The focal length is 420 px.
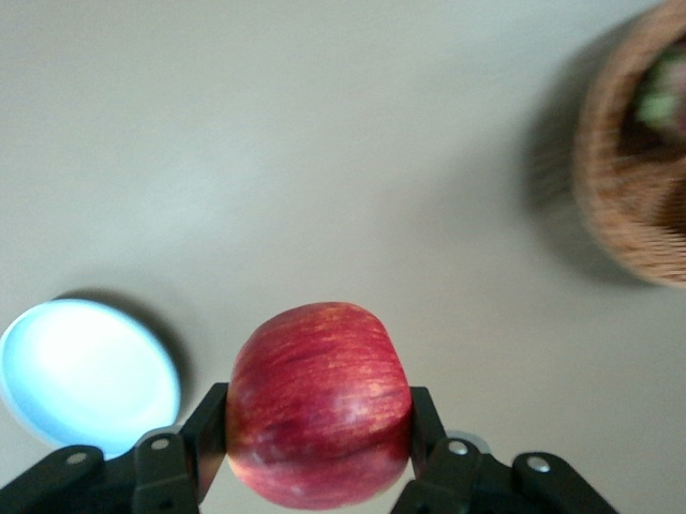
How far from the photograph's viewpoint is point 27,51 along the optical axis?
1.213ft

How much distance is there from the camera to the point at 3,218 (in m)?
0.420

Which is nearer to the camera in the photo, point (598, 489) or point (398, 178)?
point (398, 178)

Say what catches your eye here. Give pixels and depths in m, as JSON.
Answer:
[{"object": "blue plate", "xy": [86, 374], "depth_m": 0.465}, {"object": "red apple", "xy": [321, 418], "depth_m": 0.118}]

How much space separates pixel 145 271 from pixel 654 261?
47.1 centimetres

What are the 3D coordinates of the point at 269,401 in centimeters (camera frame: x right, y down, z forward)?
(-2.3, 4.1, 12.3)

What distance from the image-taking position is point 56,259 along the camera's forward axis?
431 mm

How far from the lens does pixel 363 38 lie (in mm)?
353

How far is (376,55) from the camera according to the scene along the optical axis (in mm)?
357

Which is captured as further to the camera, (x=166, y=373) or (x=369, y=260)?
(x=166, y=373)

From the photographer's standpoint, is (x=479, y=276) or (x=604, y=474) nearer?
(x=479, y=276)

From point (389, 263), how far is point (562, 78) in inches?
8.77

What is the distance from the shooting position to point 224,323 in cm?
44.4

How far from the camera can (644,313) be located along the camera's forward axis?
417 millimetres

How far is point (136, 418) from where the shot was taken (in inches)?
18.79

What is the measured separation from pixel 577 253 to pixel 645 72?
16.3 centimetres

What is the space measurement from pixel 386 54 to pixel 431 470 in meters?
0.344

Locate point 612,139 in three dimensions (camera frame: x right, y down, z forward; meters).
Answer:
(0.221, -0.102, 0.342)
